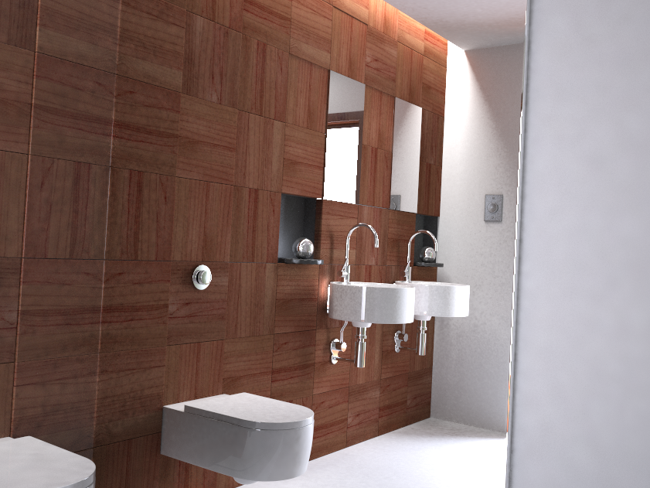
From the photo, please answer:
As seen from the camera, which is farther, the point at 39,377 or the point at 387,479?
the point at 39,377

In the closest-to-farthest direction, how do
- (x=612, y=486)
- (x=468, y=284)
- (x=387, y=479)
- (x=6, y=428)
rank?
(x=612, y=486), (x=468, y=284), (x=387, y=479), (x=6, y=428)

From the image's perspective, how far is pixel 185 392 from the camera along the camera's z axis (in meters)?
2.07

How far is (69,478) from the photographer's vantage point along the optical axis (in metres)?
1.69

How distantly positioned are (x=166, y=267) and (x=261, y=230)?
41cm

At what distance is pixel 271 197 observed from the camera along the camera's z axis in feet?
6.24

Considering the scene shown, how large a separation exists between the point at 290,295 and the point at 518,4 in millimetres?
914

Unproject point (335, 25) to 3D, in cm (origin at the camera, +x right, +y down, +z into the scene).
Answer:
(3, -58, 180)

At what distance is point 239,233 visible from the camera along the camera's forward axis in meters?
1.97

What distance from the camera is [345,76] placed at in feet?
5.81

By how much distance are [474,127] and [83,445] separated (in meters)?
1.65

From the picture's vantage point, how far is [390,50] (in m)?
1.69

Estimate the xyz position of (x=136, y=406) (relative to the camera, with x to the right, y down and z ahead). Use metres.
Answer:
(-0.60, 0.52, 2.20)

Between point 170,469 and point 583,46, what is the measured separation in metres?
1.64

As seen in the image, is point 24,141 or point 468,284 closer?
point 468,284

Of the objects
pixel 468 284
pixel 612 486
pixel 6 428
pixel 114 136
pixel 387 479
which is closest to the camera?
pixel 612 486

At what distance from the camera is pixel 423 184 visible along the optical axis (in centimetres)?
162

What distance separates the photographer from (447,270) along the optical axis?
5.18ft

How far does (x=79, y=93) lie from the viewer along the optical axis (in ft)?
7.30

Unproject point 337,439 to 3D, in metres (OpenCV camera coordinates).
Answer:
(0.03, 0.49, 1.74)

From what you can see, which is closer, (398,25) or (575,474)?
(575,474)

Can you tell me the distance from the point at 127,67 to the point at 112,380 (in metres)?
1.05

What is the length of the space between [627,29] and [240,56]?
1060 millimetres
